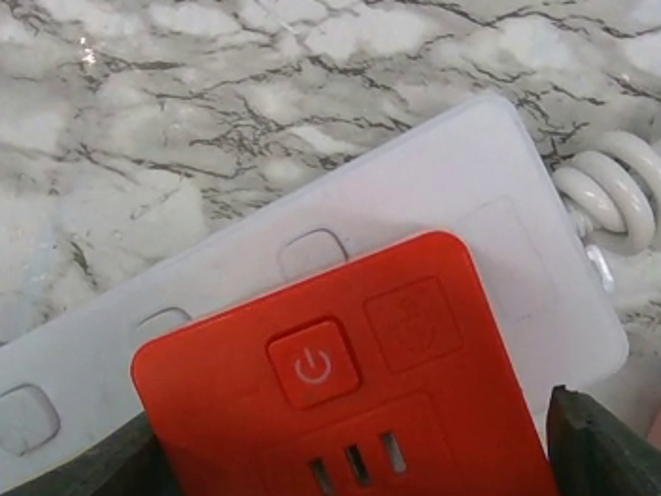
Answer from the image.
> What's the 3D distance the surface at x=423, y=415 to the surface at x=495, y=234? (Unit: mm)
I get 62 millimeters.
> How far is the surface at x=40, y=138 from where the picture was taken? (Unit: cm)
It's roughly 22 centimeters from the lens.
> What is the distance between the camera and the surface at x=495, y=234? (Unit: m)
Close to 0.17 meters.
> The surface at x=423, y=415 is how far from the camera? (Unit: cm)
Roughly 12 centimeters.
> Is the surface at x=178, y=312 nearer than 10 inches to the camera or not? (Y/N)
Y
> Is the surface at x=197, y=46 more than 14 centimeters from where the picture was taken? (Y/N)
Y
